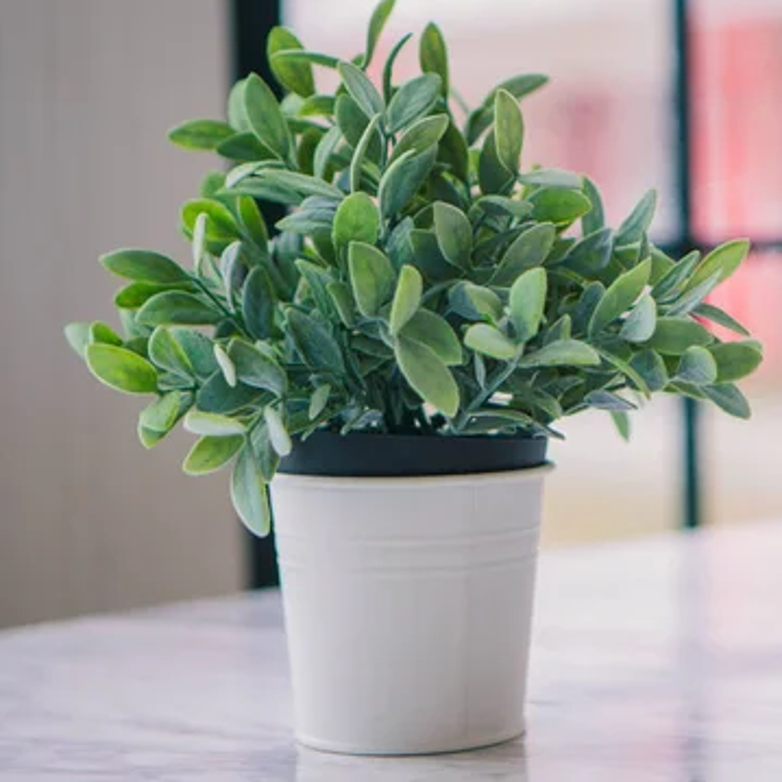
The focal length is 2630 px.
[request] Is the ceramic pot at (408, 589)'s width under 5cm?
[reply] Nope
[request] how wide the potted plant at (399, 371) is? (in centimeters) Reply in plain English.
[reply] I'd say 25.8cm.
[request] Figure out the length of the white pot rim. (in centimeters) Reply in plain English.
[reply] It comes to about 10.9cm.
